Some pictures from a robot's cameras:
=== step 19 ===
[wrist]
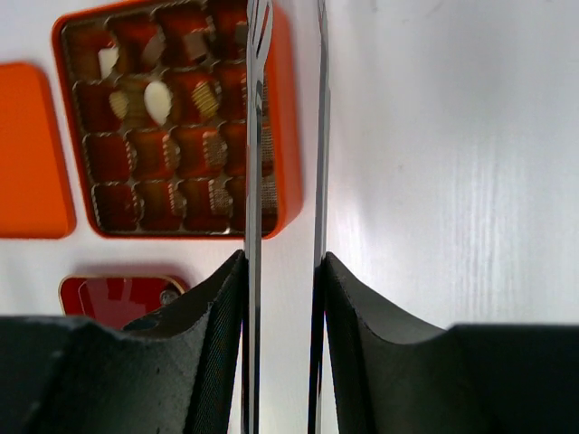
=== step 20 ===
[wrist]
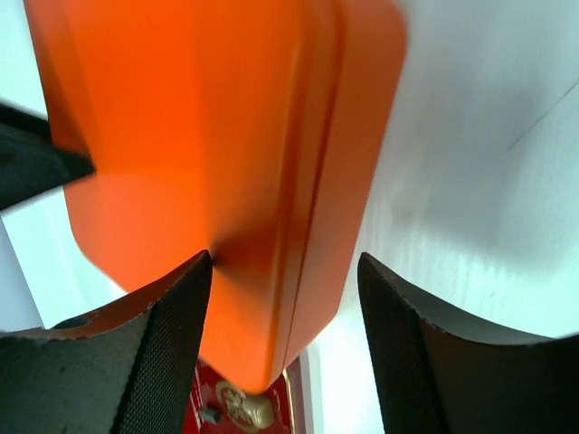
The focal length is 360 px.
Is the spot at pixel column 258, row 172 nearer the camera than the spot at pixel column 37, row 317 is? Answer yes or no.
Yes

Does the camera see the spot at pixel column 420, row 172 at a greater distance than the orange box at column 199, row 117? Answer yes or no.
Yes

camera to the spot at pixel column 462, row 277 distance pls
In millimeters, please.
155 mm

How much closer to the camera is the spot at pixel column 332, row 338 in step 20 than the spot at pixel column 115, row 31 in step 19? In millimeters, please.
60 mm

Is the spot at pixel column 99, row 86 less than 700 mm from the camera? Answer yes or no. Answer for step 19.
Yes

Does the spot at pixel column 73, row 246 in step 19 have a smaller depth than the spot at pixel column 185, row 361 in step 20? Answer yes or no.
No

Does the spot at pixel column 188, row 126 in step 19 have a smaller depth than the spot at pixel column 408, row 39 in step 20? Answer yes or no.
No

